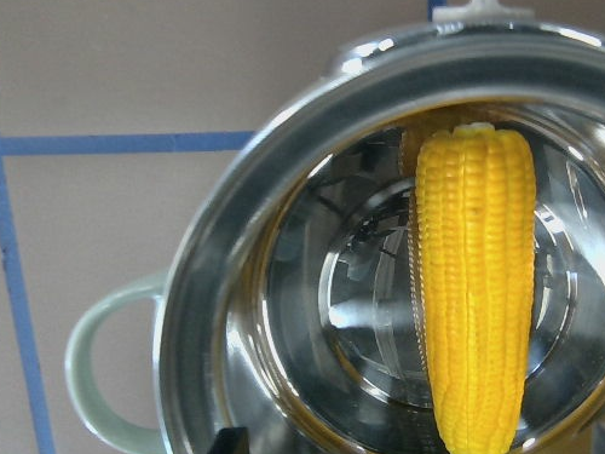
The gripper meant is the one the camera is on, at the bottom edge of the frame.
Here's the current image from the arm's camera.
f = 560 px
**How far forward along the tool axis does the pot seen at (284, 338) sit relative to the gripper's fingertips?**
about 106 millimetres

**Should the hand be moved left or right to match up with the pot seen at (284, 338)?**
left

